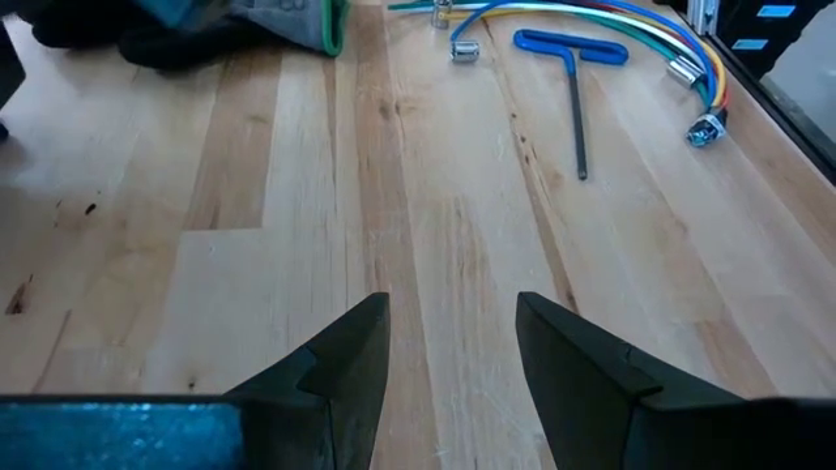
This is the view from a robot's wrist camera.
Input: In this wrist-cam shot, is the blue T-handle hex key seen at (538,41) on the left or the right side of the fingers?
Output: right
Input: Vertical misalignment, gripper frame, to the blue T-handle hex key seen at (538,41): how much and which way? A rough figure will do. Spell it out.
Output: four inches up
Input: Tell me how much farther the gripper must advance to line up with the blue T-handle hex key seen at (538,41). A rough figure will do. Spell it out.
Output: thirteen inches
